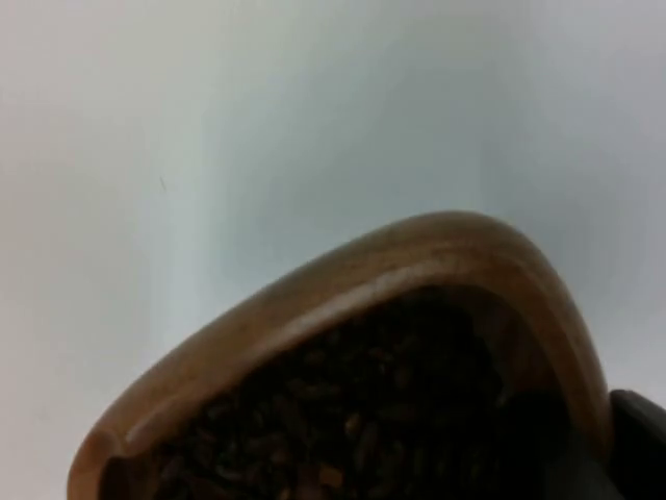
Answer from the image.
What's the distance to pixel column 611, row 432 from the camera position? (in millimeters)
109 mm
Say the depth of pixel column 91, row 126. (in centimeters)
27.9 cm
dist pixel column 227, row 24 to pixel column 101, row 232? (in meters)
0.106 m
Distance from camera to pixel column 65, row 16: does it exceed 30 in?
no
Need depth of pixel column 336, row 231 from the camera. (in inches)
10.6 in
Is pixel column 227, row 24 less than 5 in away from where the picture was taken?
no
